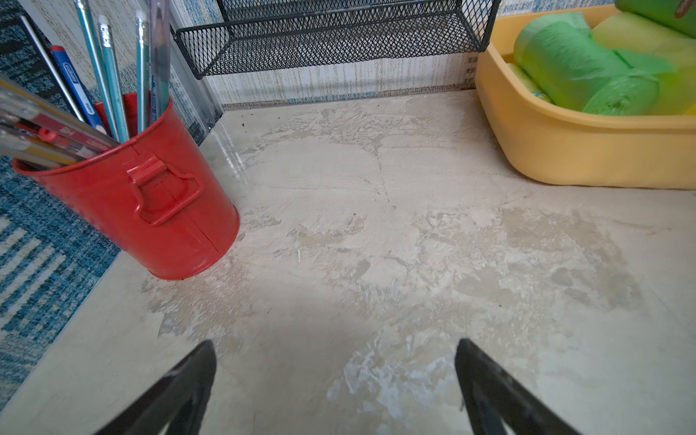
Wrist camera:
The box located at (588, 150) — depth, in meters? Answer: 0.174 m
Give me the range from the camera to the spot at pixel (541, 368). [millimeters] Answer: 138 mm
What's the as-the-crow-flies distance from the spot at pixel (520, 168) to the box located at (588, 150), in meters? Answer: 0.048 m
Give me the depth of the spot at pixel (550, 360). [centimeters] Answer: 14.0 cm
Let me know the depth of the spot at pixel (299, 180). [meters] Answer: 0.264 m
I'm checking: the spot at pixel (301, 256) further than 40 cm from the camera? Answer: No
